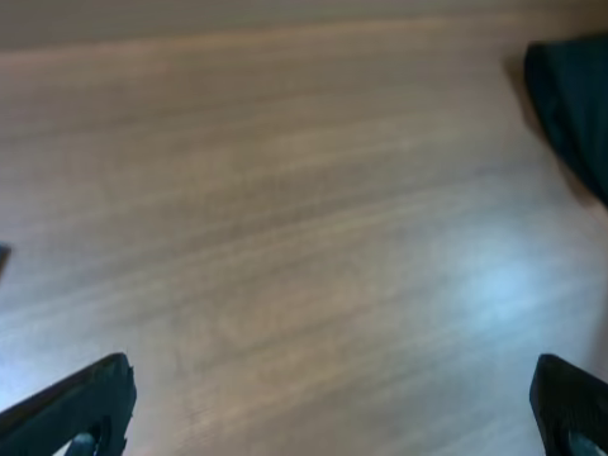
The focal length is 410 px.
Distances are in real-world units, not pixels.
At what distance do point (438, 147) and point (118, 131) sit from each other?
0.33 m

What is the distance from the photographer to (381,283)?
39.0cm

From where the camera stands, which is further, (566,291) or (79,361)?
(566,291)

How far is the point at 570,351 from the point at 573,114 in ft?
0.90

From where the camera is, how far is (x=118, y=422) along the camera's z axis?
0.302 feet

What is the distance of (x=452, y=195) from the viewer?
0.44 m

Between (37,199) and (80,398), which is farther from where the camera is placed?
(37,199)

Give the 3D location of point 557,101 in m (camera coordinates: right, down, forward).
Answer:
(0.308, -0.153, 0.473)

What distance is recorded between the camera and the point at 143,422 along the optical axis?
0.32 metres

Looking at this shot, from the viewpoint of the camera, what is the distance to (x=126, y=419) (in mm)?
97

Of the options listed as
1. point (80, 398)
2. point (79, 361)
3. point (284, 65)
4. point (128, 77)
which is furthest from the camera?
point (284, 65)

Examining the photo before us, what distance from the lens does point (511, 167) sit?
463mm

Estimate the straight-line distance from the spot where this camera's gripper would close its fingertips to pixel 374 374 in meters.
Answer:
0.29

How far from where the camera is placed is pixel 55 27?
39.2cm

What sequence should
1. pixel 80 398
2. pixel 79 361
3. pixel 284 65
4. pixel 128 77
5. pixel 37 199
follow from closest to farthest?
pixel 80 398
pixel 79 361
pixel 37 199
pixel 128 77
pixel 284 65

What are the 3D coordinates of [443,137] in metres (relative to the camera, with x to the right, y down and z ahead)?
(0.161, -0.104, 0.461)

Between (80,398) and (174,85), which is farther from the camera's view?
(174,85)

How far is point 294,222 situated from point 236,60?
19.2cm

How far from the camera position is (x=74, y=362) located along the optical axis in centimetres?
32.8

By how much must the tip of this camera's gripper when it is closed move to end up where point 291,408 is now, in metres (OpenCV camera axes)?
(-0.016, 0.116, 0.246)

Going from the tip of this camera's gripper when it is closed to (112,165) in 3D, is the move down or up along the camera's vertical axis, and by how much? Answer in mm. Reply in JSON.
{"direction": "up", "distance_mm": 90}

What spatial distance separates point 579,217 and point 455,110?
0.634 ft

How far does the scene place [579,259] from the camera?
43.9 cm

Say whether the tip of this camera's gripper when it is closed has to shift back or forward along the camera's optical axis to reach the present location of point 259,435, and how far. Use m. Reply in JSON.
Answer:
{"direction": "forward", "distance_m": 0.236}

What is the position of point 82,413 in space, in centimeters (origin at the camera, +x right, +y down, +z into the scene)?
(-4.1, 3.5, 8.0)

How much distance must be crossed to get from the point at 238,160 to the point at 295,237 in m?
0.10

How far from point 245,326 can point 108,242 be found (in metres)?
0.14
